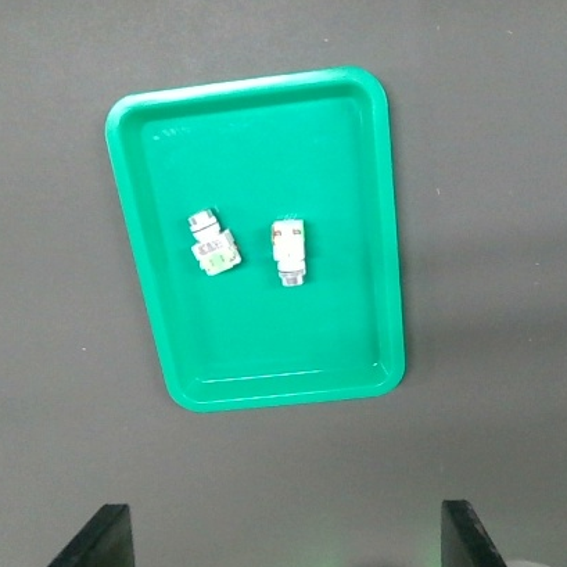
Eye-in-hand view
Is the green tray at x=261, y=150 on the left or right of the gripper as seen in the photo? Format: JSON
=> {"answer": "left"}
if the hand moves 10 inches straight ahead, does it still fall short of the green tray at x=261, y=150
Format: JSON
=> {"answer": true}
